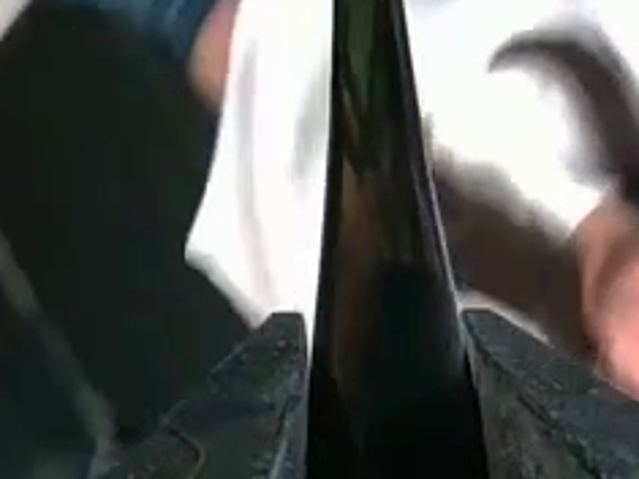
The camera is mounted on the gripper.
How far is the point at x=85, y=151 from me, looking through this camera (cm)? 181.8 centimetres
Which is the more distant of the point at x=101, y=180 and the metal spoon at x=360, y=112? the point at x=101, y=180
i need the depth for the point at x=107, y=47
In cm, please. 178.8 centimetres
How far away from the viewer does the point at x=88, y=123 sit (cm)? 181.3 centimetres
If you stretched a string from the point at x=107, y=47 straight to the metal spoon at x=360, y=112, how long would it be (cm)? 179.0 centimetres
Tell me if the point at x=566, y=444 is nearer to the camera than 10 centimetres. yes
